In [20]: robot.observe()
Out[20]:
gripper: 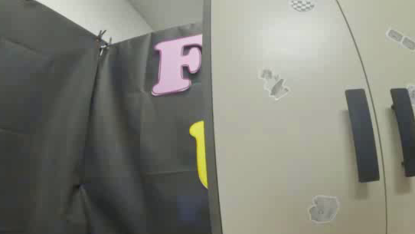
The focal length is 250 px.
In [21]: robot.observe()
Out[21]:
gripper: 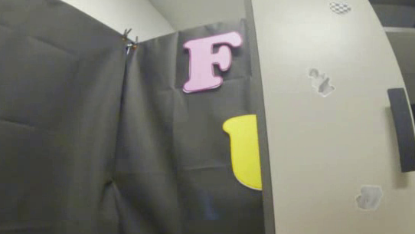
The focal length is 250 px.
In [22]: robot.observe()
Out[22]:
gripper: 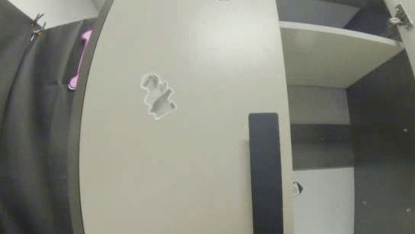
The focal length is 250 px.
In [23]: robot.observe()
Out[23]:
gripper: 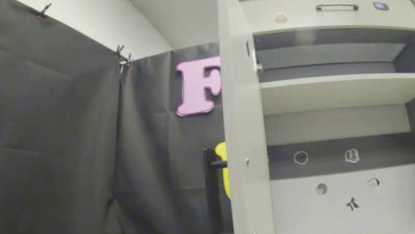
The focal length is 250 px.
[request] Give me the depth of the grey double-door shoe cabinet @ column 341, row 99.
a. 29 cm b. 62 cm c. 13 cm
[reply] b
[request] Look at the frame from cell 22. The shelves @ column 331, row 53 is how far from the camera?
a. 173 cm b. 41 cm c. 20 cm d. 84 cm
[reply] b
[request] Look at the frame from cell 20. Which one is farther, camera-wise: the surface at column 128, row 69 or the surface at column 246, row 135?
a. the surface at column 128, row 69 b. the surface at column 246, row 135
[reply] a
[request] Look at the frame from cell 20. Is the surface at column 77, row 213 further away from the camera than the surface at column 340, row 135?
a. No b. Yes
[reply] b
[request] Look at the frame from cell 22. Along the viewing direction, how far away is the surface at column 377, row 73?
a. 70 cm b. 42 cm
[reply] b
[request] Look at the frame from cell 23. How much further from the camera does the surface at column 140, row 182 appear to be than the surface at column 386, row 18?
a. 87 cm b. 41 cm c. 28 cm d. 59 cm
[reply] d
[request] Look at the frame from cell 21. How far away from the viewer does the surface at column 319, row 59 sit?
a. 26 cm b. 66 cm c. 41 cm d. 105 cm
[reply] c
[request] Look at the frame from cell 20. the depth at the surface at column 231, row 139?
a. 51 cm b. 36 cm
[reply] b
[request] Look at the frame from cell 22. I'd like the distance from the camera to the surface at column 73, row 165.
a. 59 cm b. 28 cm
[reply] b
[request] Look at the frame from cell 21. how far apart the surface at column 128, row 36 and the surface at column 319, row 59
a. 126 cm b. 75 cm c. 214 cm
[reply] a
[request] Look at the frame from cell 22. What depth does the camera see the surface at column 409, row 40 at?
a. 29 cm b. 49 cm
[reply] a
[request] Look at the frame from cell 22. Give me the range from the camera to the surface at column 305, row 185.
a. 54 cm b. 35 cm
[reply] a
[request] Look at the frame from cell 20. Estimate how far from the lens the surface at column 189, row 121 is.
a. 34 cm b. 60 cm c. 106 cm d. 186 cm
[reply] c
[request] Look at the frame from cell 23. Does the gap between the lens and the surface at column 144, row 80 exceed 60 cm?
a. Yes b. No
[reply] a
